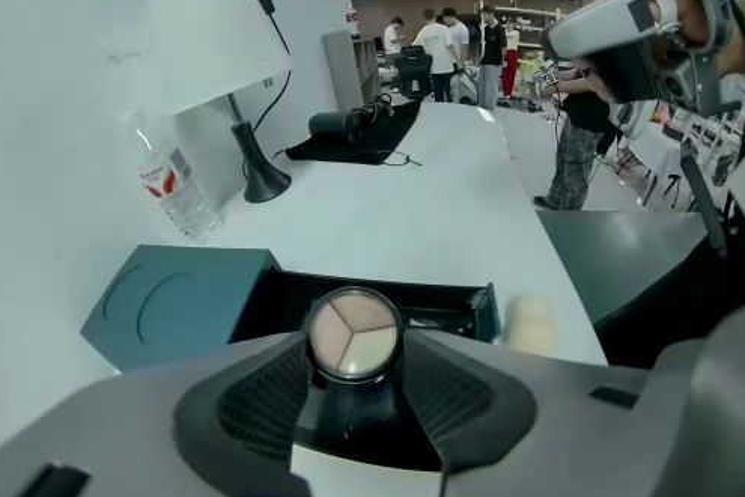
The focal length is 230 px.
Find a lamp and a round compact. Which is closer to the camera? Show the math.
Lamp: pixel (188, 59), depth ≈ 19.1 cm
Round compact: pixel (351, 327), depth ≈ 10.3 cm
Compare the depths: 10.3 < 19.1
Closer: round compact
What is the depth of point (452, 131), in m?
0.478
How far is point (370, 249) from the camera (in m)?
0.277
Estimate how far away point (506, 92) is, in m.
3.155
